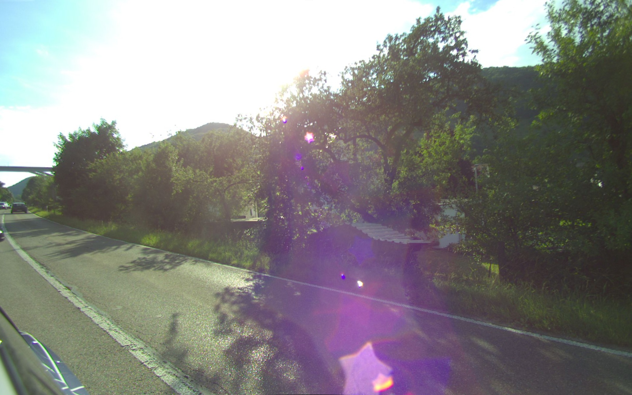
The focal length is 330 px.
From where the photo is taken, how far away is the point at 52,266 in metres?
7.81

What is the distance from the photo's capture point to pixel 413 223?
34.2 ft

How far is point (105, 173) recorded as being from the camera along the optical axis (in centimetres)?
2459

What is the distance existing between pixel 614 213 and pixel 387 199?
7112 mm

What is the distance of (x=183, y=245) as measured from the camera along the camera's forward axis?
33.1ft

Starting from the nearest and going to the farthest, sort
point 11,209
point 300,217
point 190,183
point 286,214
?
point 300,217 < point 286,214 < point 190,183 < point 11,209

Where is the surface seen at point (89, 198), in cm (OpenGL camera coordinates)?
(-1677, -17, -2485)

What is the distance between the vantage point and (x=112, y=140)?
31.4m

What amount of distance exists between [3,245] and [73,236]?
294 cm

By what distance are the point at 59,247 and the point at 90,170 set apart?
20.0 metres

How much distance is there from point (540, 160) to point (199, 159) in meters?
21.4

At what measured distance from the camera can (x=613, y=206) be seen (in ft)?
15.6

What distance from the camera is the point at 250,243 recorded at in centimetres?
1126

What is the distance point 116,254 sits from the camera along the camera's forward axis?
9420 millimetres

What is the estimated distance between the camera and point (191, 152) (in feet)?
83.4

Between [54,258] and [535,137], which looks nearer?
[535,137]

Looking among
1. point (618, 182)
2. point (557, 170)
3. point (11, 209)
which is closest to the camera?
point (618, 182)

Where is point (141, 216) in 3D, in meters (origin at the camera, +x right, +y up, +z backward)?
(-8.60, -0.99, -16.63)

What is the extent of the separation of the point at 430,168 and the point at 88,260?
11.0 meters

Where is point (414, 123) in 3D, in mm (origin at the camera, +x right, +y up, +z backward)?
(3176, 2176, -10062)

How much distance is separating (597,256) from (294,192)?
22.5ft

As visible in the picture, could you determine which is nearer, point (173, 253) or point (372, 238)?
point (372, 238)

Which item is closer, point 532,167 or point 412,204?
point 532,167
